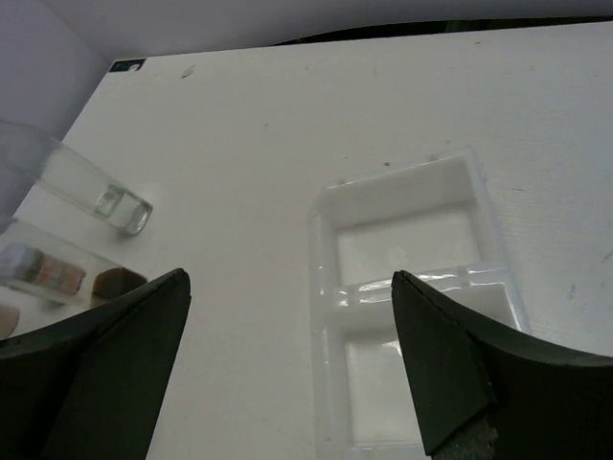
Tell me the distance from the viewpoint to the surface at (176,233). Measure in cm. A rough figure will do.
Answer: roughly 53 centimetres
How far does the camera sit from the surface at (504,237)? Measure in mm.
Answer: roughly 362 millimetres
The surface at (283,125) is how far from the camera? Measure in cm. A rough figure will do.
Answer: roughly 55 centimetres
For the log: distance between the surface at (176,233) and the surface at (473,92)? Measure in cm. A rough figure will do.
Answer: roughly 43 centimetres
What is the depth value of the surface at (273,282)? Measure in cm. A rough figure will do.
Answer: roughly 44 centimetres
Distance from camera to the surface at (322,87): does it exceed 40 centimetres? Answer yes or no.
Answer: yes
